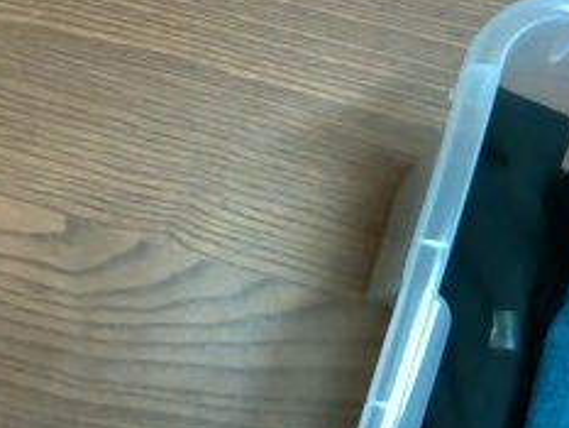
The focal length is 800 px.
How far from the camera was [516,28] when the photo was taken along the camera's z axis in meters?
0.27

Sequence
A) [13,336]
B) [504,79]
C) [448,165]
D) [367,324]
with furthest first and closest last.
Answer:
[367,324] → [13,336] → [504,79] → [448,165]

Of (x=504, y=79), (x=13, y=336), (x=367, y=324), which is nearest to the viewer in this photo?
(x=504, y=79)

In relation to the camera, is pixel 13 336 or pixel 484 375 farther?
pixel 13 336

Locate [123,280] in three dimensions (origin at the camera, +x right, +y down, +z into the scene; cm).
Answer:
(-7.6, 3.1, 36.8)

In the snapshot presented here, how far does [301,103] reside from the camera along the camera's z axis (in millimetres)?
400

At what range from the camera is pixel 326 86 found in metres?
0.40

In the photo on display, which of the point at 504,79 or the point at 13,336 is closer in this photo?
the point at 504,79

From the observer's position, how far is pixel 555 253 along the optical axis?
27.9 cm

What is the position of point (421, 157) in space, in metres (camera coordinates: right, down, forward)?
(0.062, -0.025, 0.403)

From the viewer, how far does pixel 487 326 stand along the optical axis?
269 millimetres

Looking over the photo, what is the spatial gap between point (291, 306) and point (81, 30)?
0.17 metres

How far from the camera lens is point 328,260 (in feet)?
1.26

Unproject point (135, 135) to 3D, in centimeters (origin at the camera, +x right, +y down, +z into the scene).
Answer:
(-7.3, -3.8, 38.3)

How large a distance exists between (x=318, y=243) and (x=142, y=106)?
107 millimetres

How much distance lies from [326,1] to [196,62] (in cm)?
7.1

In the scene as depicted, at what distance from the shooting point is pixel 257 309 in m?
0.38

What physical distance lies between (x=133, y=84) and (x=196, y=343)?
129mm

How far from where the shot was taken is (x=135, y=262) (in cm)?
37.1

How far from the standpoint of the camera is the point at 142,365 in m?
0.36

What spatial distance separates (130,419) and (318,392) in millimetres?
88

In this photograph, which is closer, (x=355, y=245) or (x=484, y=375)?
(x=484, y=375)
